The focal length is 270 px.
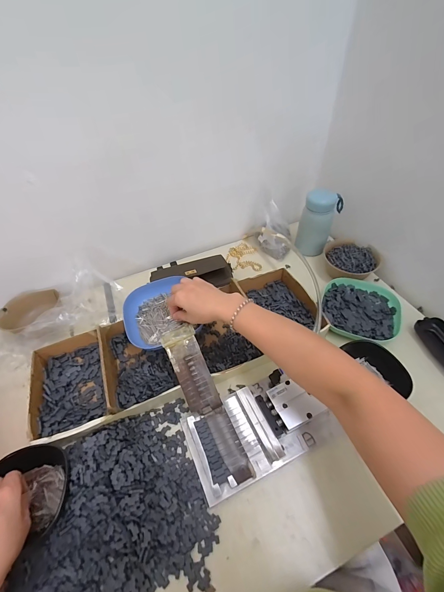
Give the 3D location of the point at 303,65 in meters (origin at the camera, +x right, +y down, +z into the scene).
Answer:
(0.173, -0.492, 0.573)

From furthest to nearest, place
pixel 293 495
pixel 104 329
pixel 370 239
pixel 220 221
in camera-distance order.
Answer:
1. pixel 220 221
2. pixel 370 239
3. pixel 104 329
4. pixel 293 495

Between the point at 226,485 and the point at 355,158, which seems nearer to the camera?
the point at 226,485

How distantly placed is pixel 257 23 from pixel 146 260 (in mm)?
578

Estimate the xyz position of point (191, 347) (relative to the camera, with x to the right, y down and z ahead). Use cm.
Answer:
(-4.8, 8.2, 42.8)

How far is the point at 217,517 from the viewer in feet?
1.134

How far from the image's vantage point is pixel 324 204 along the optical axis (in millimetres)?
567

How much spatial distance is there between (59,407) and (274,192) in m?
0.700

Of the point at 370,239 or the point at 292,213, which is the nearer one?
the point at 370,239

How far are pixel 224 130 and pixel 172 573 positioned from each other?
89.7 cm

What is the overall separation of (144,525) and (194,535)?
2.46 inches

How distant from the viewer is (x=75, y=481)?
1.137ft

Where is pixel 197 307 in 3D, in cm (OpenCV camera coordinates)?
(-3.6, 1.7, 40.3)

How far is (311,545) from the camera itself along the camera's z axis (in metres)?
0.328

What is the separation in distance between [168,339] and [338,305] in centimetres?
34.2

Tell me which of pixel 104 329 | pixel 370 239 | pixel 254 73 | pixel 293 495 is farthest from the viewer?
pixel 254 73

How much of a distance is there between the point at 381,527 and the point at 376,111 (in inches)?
24.19

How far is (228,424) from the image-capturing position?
39.9 cm

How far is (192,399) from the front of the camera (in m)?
0.408

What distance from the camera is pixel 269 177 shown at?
740 mm

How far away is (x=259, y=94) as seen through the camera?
0.661 m

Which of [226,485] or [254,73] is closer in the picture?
[226,485]

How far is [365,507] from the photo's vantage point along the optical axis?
339 mm
